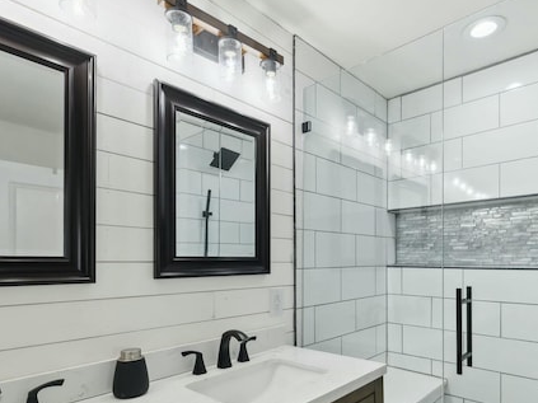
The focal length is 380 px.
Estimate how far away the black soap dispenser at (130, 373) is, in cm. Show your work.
Edge pixels: (130, 347), (130, 399)
Real span ≈ 15.9 cm
Span in pixels = 399 - 347 = 52 px
Depth = focal length · real span / span in pixels = 380 · 15.9 / 52 = 116.2 cm
